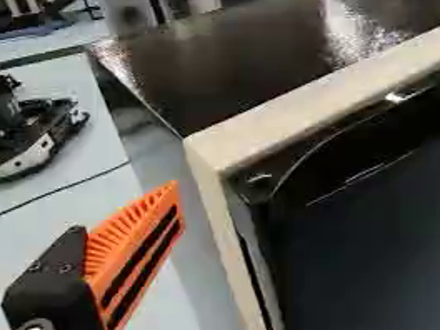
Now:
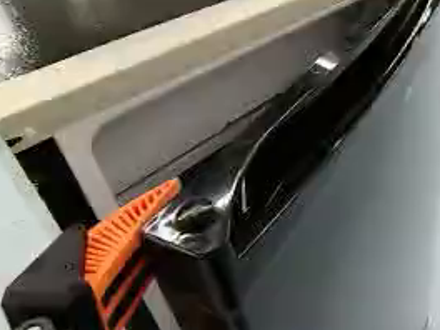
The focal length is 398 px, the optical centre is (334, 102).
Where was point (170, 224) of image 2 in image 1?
moved
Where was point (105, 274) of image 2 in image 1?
on the gripper
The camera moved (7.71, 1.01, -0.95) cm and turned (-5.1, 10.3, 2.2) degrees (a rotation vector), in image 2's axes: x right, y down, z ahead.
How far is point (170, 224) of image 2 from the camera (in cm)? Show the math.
In image 1: it moved, so can't triangulate
Estimated depth ~ 14.7 cm
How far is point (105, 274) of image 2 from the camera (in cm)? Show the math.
In image 1: it moves with the camera, so can't triangulate
Estimated depth ~ 12.4 cm
